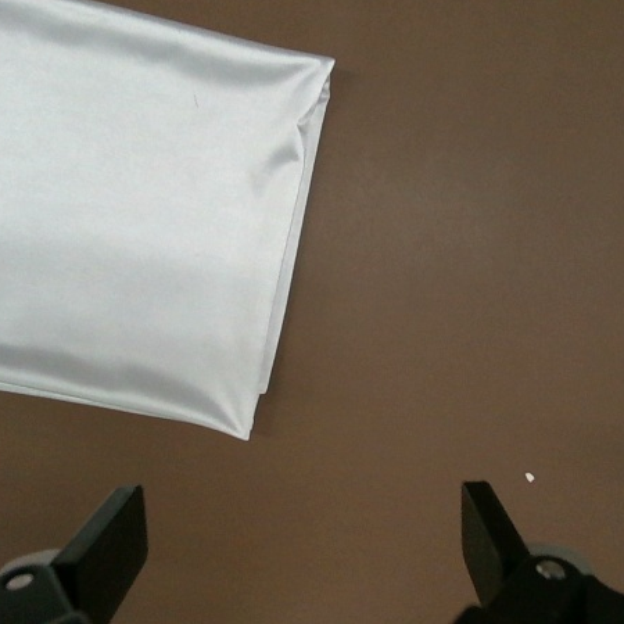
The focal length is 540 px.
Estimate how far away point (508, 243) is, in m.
0.52
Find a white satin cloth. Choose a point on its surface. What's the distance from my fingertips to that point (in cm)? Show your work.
Where the fingertips would meet: pixel (304, 488), depth ≈ 16.4 cm
White satin cloth: pixel (104, 162), depth ≈ 47.4 cm
Ahead = object depth − fingertip depth = 47.4 − 16.4 = 31.0 cm
Right of the fingertips ≈ -19.8 cm
Down from the fingertips ≈ -17.6 cm
Straight-line distance = √(ahead² + right² + down²) = √(31.0² + (-19.8)² + (-17.6)²) = 40.8 cm
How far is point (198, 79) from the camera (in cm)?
47.3
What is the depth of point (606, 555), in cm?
55.8
